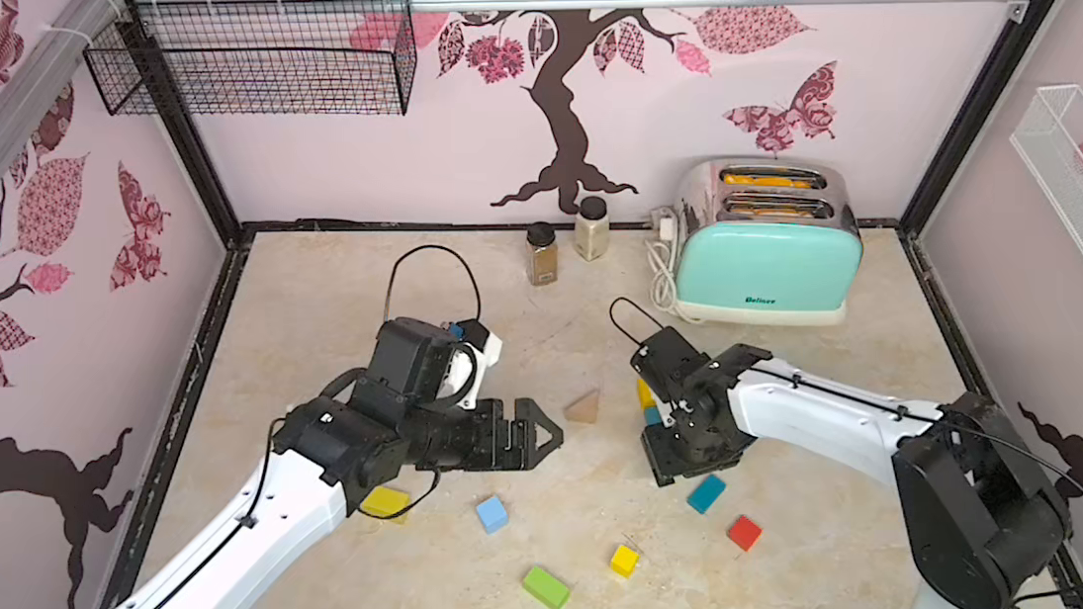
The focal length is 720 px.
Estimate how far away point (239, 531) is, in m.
0.475
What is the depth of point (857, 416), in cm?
55.4
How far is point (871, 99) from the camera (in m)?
1.103
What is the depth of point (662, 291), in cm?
106.7
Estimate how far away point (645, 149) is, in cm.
118.1
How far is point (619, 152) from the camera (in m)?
1.186
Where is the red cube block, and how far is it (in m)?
(744, 531), 0.896 m
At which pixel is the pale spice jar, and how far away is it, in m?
(592, 223), 1.133 m
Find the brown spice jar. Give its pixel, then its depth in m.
(544, 258), 1.111 m
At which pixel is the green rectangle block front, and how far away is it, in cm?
(545, 584), 84.3 cm
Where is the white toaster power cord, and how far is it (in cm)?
(665, 223), 108.9 cm
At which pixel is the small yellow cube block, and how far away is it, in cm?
(625, 561), 85.7 cm
